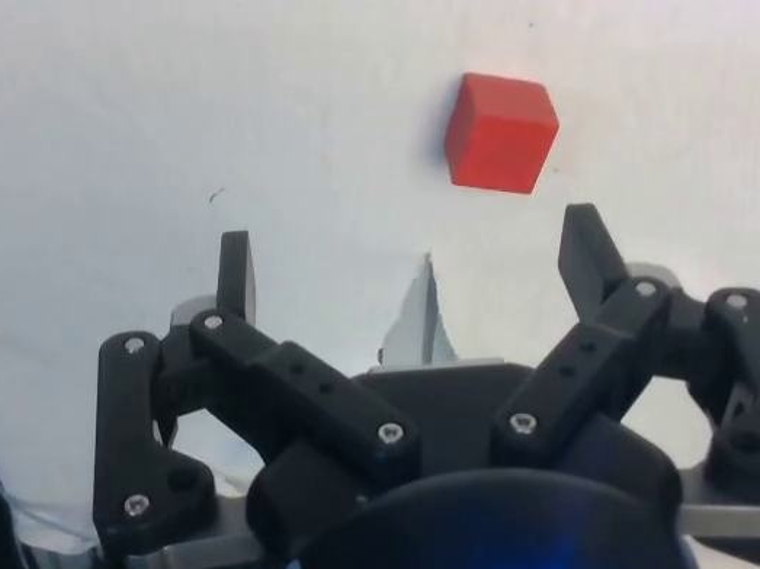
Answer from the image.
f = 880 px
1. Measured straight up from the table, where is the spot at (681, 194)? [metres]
0.000 meters.
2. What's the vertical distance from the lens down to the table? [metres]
0.506 meters.
